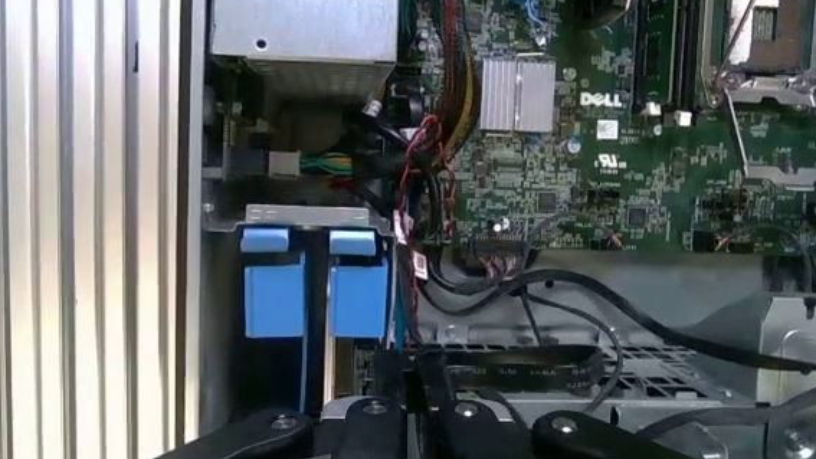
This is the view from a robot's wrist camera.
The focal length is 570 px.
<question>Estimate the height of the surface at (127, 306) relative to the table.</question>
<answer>About 0 mm</answer>
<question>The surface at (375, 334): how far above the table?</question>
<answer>About 154 mm</answer>
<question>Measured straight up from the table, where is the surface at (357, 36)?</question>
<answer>About 164 mm</answer>
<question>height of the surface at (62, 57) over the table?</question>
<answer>About 0 mm</answer>
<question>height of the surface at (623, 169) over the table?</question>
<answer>About 16 mm</answer>
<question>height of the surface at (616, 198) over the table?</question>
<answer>About 18 mm</answer>
